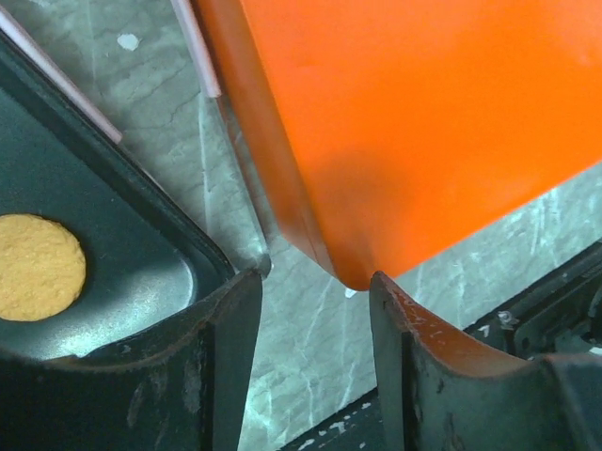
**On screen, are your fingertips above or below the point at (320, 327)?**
above

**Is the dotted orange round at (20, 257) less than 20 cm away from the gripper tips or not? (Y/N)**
Y

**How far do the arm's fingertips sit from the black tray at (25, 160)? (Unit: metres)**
0.119 m

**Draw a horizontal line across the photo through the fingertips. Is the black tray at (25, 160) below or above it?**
above

